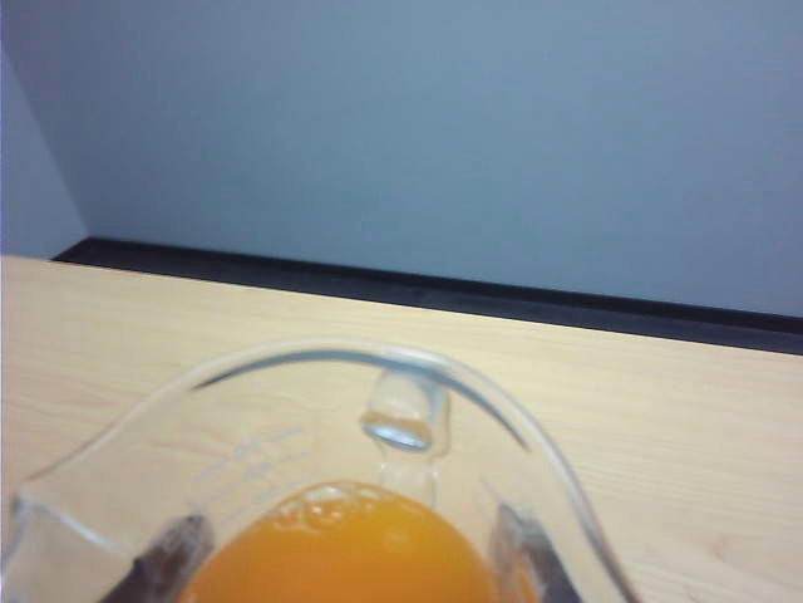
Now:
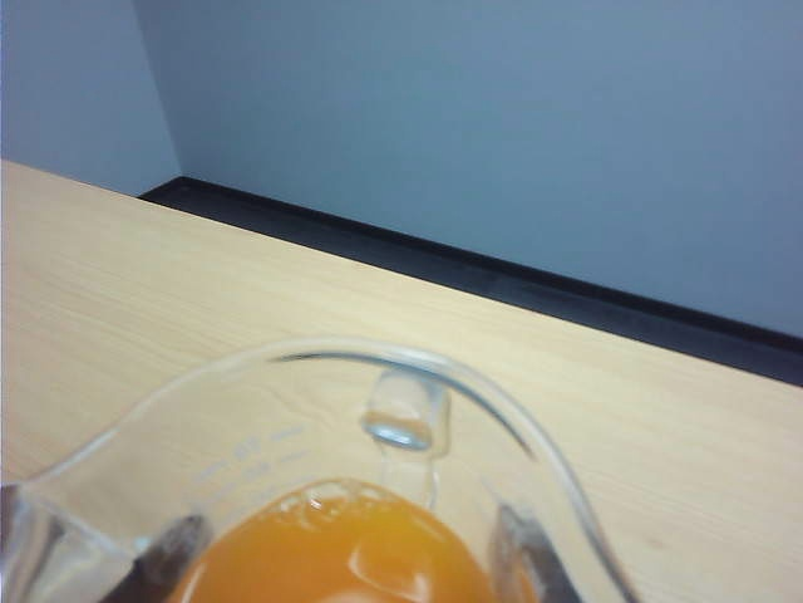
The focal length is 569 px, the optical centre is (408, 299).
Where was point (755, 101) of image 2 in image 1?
[637, 92]
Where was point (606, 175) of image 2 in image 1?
[514, 179]
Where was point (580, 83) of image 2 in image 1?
[474, 95]
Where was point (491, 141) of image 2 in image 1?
[400, 161]
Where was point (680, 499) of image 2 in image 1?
[579, 466]
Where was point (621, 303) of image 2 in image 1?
[550, 301]
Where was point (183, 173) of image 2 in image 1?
[91, 234]
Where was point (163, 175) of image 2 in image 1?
[68, 238]
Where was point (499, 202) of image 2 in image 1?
[418, 219]
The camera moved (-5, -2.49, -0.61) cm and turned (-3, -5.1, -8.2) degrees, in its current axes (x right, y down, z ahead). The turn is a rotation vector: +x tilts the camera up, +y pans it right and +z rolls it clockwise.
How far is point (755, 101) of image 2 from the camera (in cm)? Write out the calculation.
In image 1: (637, 92)
Lens distortion: small
Without the rotation = (637, 92) rotated by (3, 5.1, 8.2) degrees = (735, 89)
Parallax in x = 735 − 755 = -20 px
Pixels from centre = 735 − 408 = 327 px
Depth = (focal length × move right − pixels from centre × move ahead) ÷ parallax = (569 × (-5) − 327 × (-0.61)) ÷ (-20) = (-2845 − (-199.47)) ÷ (-20) = -2645.53 ÷ (-20) = 132.3 cm
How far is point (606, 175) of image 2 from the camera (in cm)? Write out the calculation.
In image 1: (514, 179)
Lens distortion: small
Without the rotation = (514, 179) rotated by (3, 5.1, 8.2) degrees = (588, 165)
Parallax in x = 588 − 606 = -18 px
Pixels from centre = 588 − 408 = 180 px
Depth = (focal length × move right − pixels from centre × move ahead) ÷ parallax = (569 × (-5) − 180 × (-0.61)) ÷ (-18) = (-2845 − (-109.8)) ÷ (-18) = -2735.2 ÷ (-18) = 152.0 cm
